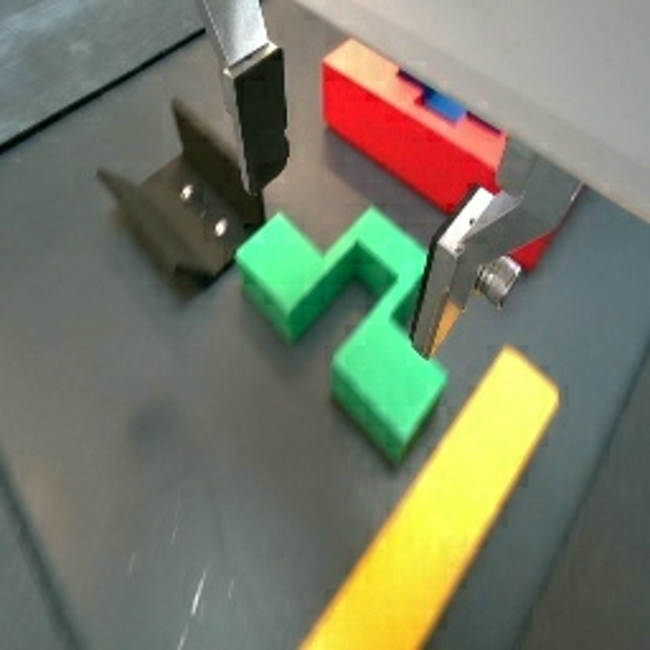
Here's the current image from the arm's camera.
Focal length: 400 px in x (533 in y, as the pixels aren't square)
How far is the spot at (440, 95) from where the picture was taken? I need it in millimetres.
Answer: 360 mm
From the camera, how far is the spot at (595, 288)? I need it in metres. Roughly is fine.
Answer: 0.32 m
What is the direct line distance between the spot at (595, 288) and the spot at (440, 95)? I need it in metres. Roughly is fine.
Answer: 0.18 m
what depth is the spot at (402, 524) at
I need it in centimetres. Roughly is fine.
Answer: 21 cm
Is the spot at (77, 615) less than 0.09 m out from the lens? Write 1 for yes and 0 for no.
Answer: 0
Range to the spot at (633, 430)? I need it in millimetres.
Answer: 246 mm
